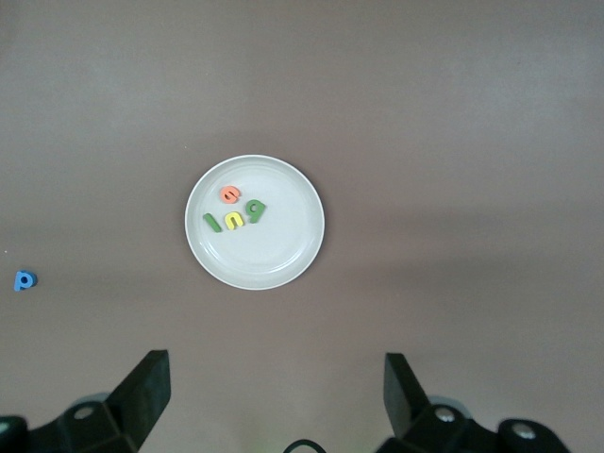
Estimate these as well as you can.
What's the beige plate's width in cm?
That'd be about 20.1cm.
